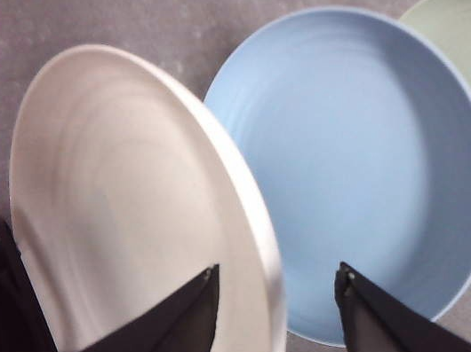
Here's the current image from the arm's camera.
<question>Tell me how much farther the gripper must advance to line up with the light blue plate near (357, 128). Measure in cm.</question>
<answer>13.3 centimeters.</answer>
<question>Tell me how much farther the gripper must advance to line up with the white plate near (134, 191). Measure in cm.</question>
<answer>8.0 centimeters.</answer>
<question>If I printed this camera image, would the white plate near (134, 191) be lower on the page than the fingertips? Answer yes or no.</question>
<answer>No.</answer>
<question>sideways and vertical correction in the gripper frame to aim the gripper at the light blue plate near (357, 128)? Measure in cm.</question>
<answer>Right 4.9 centimeters, then up 2.4 centimeters.</answer>
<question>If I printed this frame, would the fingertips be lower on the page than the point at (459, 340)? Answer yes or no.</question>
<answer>No.</answer>
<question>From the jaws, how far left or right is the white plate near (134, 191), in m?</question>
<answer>Left 0.074 meters.</answer>
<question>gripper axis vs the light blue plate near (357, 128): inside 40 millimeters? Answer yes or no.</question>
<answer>No.</answer>
